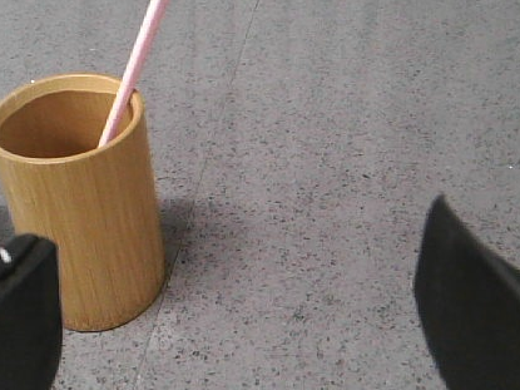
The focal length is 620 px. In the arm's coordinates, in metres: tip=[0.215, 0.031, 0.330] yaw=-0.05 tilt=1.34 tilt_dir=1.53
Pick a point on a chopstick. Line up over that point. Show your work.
Chopstick: at (147, 34)
Going straight down, the gripper lands: below the image
Gap right in the image ≈ -0.046 m
Gap up in the image ≈ 0.208 m
Image right, in the arm's axes = (cos(yaw), sin(yaw)) = (cos(-0.05), sin(-0.05)) = (0.999, -0.050)
Image up, in the arm's axes = (-sin(yaw), cos(yaw)) = (0.050, 0.999)
Move = gap right × image right + gap up × image up = -0.046 × (0.999, -0.050) + 0.208 × (0.050, 0.999) = (-0.036, 0.210) m
Goal = tip + move = (0.215, 0.031) + (-0.036, 0.210) = (0.179, 0.241) m
Distance to move = √((-0.036)² + 0.210²) = 0.213 m
Lined up before the move (within 0.02 m)? 0.213 ≥ 0.02, so no
